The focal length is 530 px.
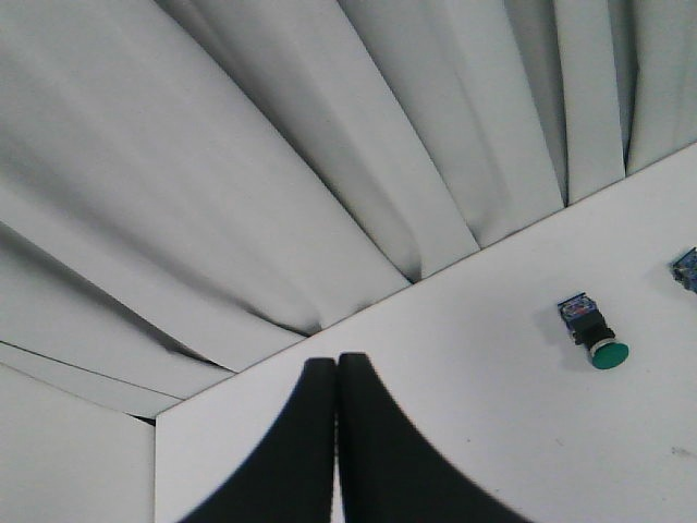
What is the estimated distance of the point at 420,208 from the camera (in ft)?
1.899

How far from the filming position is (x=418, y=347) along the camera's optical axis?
2.169 ft

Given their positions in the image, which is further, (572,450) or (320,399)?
(572,450)

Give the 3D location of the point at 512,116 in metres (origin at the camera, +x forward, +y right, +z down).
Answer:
(0.515, 0.157, -0.117)

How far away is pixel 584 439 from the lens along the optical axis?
0.529 metres

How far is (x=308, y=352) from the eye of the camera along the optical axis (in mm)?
729

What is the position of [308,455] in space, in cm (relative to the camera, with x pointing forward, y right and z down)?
(7.1, -0.5, 2.9)

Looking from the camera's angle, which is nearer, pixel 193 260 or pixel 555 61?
pixel 555 61

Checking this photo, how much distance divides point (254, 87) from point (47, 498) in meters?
0.489

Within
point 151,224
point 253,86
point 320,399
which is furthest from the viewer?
point 151,224

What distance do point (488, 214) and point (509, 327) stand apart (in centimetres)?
13.8

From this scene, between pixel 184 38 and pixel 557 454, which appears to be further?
pixel 557 454

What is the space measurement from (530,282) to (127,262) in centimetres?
44.8

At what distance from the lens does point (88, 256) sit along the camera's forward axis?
1.644 feet

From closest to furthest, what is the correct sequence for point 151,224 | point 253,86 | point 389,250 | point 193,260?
point 253,86
point 151,224
point 193,260
point 389,250

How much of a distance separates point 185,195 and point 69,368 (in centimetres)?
29.2

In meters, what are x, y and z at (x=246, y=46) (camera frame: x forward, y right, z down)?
(0.412, -0.079, -0.147)

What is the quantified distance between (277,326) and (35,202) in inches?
13.23

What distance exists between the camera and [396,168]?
51.8cm

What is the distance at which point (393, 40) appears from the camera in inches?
17.32

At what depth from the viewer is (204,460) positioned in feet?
2.343

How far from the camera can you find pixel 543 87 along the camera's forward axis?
51.8 centimetres

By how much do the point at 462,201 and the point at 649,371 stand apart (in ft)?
0.838
